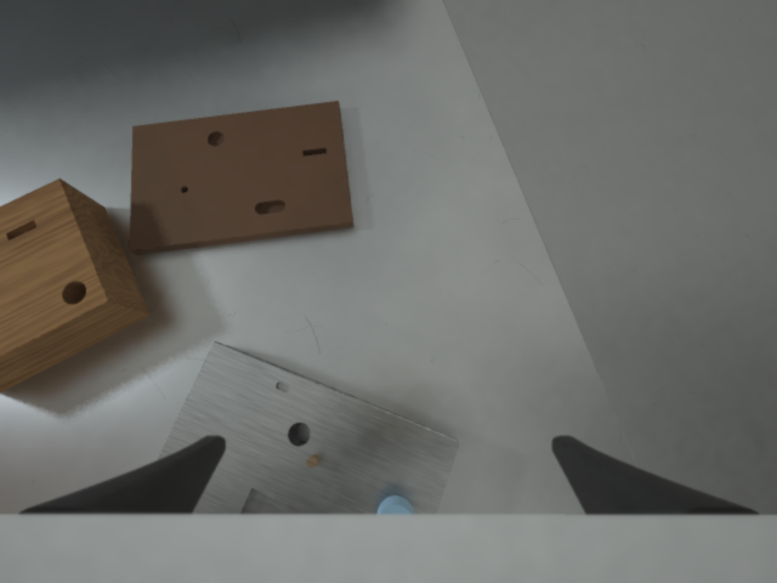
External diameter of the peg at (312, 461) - 0.3 in
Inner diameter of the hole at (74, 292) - 0.7 in
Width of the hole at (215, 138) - 0.6 in
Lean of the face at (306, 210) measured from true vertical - 90 degrees
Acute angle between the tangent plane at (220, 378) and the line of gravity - 90 degrees
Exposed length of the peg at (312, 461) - 0.4 in
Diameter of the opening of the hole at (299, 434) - 0.6 in
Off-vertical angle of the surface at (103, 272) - 1 degree
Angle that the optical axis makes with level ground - 76 degrees
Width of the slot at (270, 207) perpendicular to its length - 0.5 in
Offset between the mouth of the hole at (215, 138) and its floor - 0.2 in
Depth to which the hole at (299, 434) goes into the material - 1.2 in
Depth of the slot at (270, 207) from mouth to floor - 0.3 in
